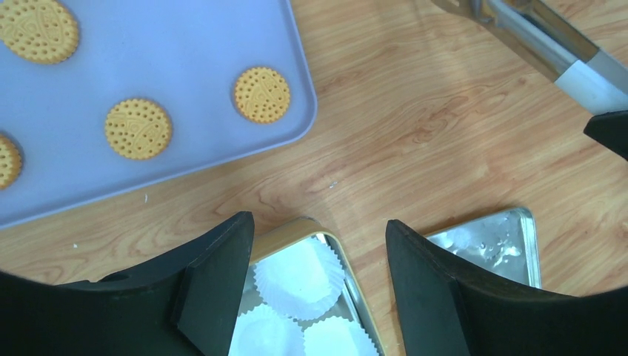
For someone behind the camera facing the same way, is the pale lilac plastic tray at x=166, y=52 on their right-hand side?

no

With the gripper at the image centre, which of its sides is less likely to bump the pale lilac plastic tray at x=166, y=52, right or left?

right

